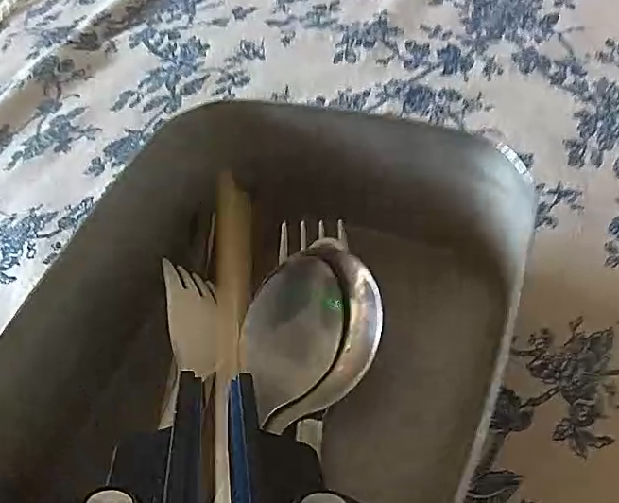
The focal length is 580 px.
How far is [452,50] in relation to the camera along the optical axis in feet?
0.94

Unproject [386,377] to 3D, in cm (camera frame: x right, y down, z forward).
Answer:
(2.4, 3.9, 17.8)

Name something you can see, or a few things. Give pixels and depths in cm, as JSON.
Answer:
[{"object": "spoon", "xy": [317, 317], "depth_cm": 16.8}, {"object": "chopstick", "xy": [232, 291], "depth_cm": 18.1}]

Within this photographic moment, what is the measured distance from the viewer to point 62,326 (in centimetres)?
15.9

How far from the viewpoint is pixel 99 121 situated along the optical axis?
29.4 centimetres

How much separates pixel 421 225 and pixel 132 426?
4.57 inches

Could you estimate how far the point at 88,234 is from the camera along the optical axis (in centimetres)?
16.3

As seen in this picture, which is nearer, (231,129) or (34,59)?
(231,129)

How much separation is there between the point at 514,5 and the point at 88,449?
1.075 ft

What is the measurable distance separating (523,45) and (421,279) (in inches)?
6.63

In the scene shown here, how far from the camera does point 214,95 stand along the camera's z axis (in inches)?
11.49

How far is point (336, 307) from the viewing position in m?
0.17

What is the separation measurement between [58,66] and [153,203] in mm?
205

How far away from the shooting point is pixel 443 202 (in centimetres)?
18.4

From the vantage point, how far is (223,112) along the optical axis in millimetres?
192

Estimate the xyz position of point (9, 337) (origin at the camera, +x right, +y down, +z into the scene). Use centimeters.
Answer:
(-7.9, 2.3, 13.9)

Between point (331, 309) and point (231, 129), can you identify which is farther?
point (231, 129)

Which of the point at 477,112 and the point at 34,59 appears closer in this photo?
the point at 477,112
